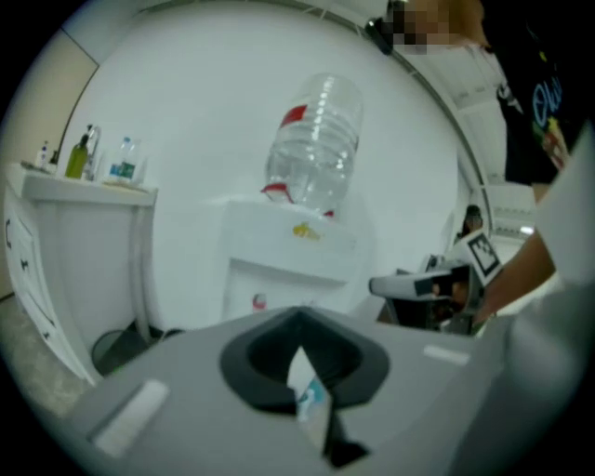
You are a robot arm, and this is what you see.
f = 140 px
Does the spot at pixel column 272, row 170 lie beyond 50 cm of the camera?
No.
Which has more distance from the camera: the spot at pixel column 384, row 246 or the spot at pixel column 299, row 366? Use a full sentence.
Between the spot at pixel column 384, row 246 and the spot at pixel column 299, row 366, the one that lies farther from the camera is the spot at pixel column 384, row 246.
What's the camera depth reading for the spot at pixel column 417, row 159? Use a full sentence.
Looking through the camera, the spot at pixel column 417, row 159 is about 75.3 cm away.
Quick one: depth of the spot at pixel column 248, row 225? Use a full sentence.
The spot at pixel column 248, row 225 appears at a camera distance of 22.5 cm.
The spot at pixel column 276, row 115 is further than the spot at pixel column 250, row 296 by how much? Use a full sentence.
Along the optical axis, the spot at pixel column 276, row 115 lies beyond the spot at pixel column 250, row 296 by 23.3 cm.
Roughly how far is the spot at pixel column 299, row 366 from the spot at pixel column 248, row 225 in the actual scene? Use a full sentence.
The actual distance between the spot at pixel column 299, row 366 and the spot at pixel column 248, row 225 is close to 61.0 cm.
